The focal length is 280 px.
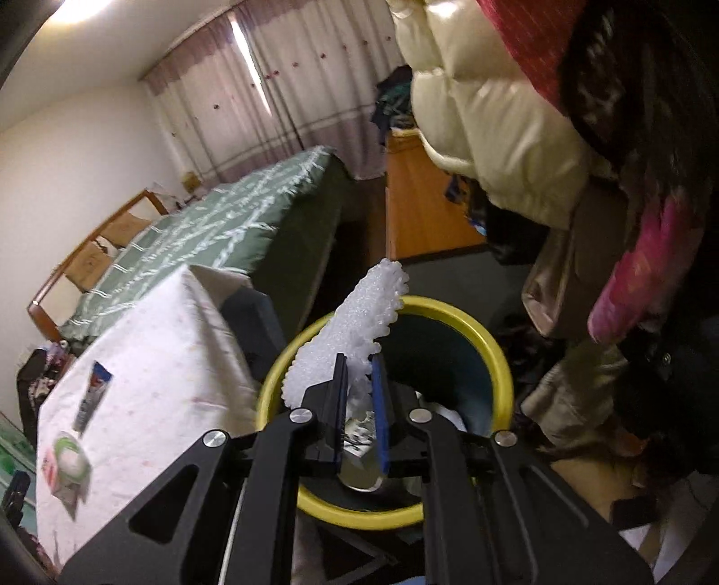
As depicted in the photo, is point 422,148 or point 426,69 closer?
point 426,69

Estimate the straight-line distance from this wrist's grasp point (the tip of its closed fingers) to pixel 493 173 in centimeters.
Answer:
19.4

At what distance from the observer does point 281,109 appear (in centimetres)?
238.2

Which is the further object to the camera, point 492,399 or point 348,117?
point 348,117

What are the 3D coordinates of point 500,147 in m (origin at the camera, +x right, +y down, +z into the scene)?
(0.115, -0.117, 0.176)

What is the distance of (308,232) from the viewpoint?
1.273 m

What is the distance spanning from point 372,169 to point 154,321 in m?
2.792

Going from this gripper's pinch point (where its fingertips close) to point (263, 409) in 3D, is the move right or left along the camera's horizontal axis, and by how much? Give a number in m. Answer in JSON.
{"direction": "left", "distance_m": 0.093}

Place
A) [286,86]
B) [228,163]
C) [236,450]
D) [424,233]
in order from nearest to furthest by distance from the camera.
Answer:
[236,450]
[424,233]
[286,86]
[228,163]

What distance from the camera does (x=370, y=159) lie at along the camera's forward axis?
8.733ft

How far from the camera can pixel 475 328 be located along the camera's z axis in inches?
9.46

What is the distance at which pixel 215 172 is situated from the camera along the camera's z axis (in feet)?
9.311

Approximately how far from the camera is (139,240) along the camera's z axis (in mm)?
1880

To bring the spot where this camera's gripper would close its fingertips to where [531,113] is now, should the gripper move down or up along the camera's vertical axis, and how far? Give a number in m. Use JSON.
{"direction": "up", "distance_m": 0.169}

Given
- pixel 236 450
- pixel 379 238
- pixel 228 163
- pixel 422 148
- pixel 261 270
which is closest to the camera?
pixel 236 450

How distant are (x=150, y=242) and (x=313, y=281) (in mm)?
1773

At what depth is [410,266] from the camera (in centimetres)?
57.7

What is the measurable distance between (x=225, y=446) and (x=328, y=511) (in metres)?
0.152

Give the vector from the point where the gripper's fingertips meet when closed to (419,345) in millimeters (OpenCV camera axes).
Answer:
(72, 22, 181)

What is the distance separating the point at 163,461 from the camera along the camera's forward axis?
167 mm

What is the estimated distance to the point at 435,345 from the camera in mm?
297

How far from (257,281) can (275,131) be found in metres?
2.482

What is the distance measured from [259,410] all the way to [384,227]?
184.7 cm

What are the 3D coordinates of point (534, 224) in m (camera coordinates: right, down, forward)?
(0.225, -0.089, 0.290)

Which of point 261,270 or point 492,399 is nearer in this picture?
point 492,399

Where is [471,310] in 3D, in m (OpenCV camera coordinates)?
(0.284, 0.039, 0.642)

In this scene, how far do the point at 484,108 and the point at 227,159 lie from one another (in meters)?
3.377
